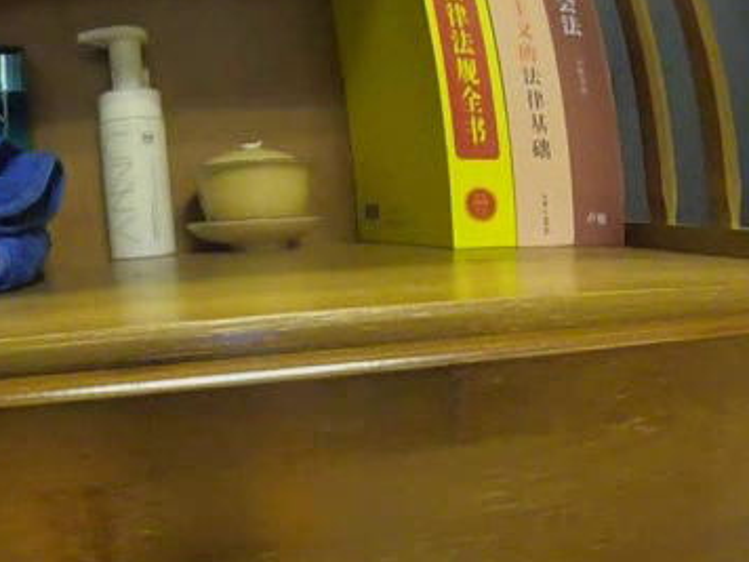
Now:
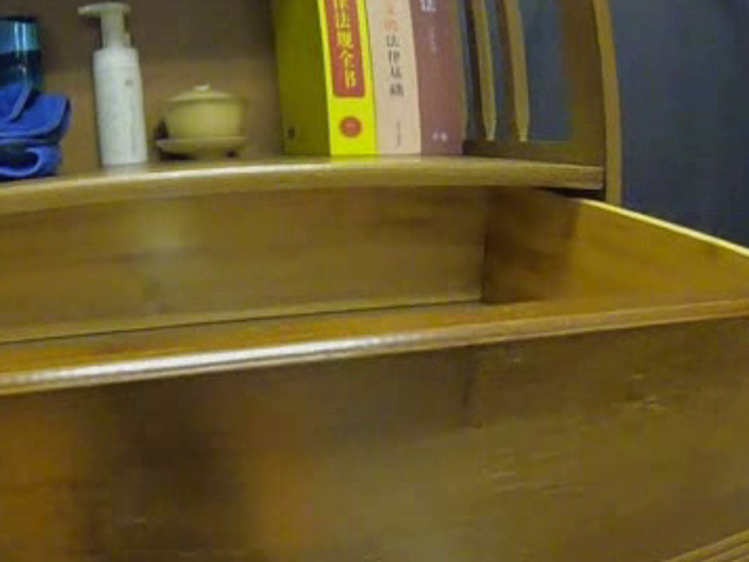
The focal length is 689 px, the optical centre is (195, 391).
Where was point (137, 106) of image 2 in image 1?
[160, 171]
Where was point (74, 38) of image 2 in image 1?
[74, 77]
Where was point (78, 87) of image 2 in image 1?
[78, 144]
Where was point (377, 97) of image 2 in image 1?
[515, 159]
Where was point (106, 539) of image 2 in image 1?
moved
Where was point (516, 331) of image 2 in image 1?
moved
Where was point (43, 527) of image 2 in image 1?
moved
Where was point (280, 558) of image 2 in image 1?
moved
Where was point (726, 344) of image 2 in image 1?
moved
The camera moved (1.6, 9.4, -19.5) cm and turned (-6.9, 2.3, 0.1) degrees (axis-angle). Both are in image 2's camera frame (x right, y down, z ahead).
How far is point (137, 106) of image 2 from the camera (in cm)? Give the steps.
Same point in image 1: (160, 171)
Lens distortion: too large to triangulate
Estimated depth: about 65.8 cm
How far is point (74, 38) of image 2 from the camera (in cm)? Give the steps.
Same point in image 1: (74, 77)
Lens distortion: too large to triangulate
Estimated depth: about 64.1 cm
